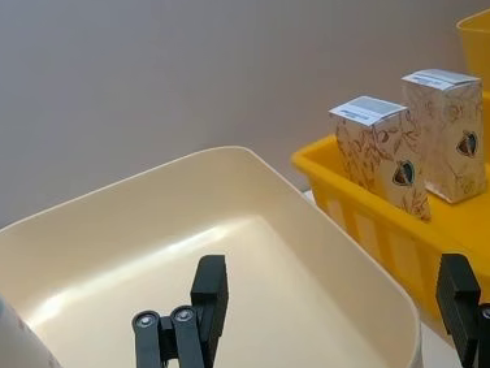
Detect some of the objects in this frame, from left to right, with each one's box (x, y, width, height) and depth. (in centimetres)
1. small floral box: [330, 96, 100, 124]; 36.6 cm
2. small floral box: [403, 69, 83, 134]; 38.8 cm

